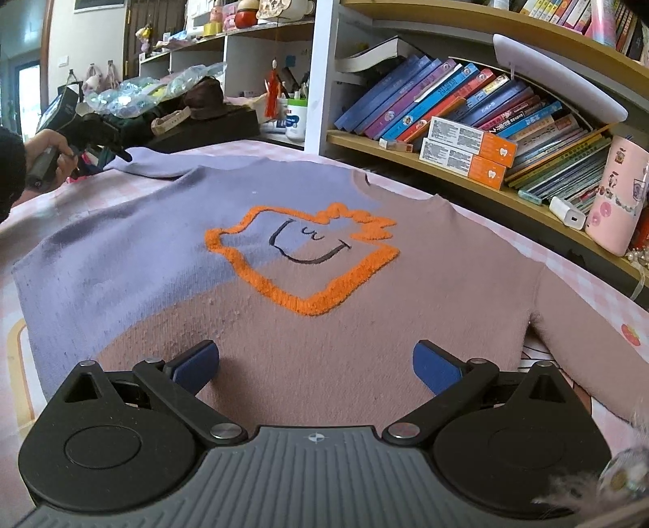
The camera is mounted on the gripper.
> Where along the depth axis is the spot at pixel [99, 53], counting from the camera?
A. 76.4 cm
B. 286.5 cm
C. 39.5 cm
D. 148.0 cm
D
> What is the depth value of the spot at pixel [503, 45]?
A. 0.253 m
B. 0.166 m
A
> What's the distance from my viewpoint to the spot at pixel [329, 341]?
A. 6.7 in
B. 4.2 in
A
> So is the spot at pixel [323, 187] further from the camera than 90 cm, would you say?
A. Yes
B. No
B
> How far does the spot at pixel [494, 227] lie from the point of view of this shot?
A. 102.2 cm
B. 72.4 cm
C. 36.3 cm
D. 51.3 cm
C
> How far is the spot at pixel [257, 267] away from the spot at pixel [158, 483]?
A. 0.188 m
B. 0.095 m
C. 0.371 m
A
